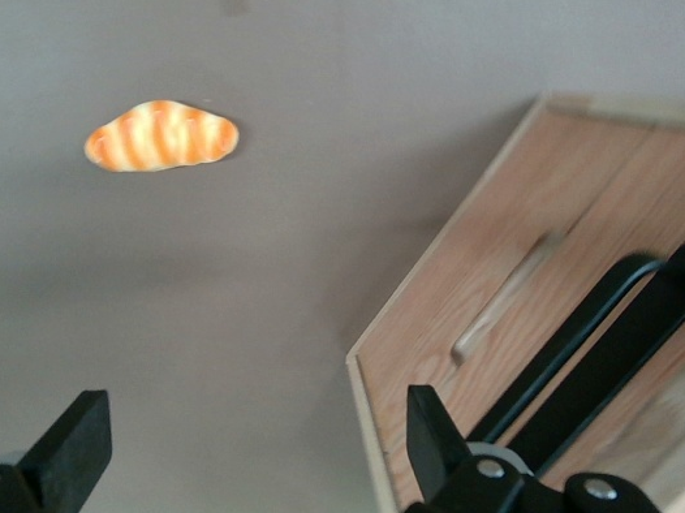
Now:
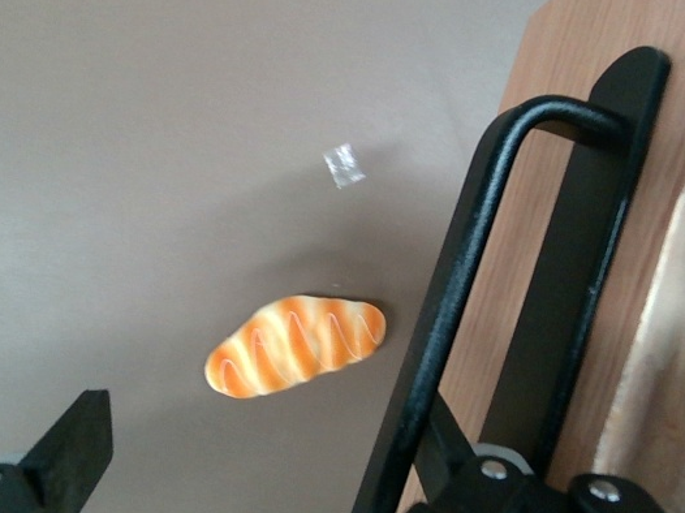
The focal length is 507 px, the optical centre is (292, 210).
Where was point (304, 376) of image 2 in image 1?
[161, 164]
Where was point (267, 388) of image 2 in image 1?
[131, 167]
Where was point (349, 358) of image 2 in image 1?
[201, 158]
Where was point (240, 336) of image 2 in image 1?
[115, 122]
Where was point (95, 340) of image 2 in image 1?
[0, 100]
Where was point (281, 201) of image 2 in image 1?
[172, 16]
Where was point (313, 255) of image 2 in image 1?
[191, 71]
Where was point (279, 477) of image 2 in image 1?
[136, 237]
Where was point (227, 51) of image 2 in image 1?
out of view
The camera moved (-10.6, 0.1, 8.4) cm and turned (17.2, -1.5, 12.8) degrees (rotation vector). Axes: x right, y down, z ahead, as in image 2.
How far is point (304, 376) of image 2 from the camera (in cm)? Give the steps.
Same point in image 1: (161, 164)
Lens distortion: small
Corrected for the turn = (161, 164) rotated by (-17.2, 1.5, -12.8) degrees = (182, 346)
Shift in x = 182 − 304 = -122 px
Pixels from centre = 182 − 292 = -110 px
Depth = (focal length × move right − pixels from centre × move ahead) / shift = (507 × (-10.6) − (-110) × 8.4) / (-122) = (-5374.2 − (-924)) / (-122) = -4450.2 / (-122) = 36.5 cm
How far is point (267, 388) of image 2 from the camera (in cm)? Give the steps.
Same point in image 1: (131, 167)
Lens distortion: small
Corrected for the turn = (131, 167) rotated by (-17.2, 1.5, -12.8) degrees = (152, 356)
Shift in x = 152 − 267 = -115 px
Pixels from centre = 152 − 292 = -140 px
Depth = (focal length × move right − pixels from centre × move ahead) / shift = (507 × (-10.6) − (-140) × 8.4) / (-115) = (-5374.2 − (-1176)) / (-115) = -4198.2 / (-115) = 36.5 cm
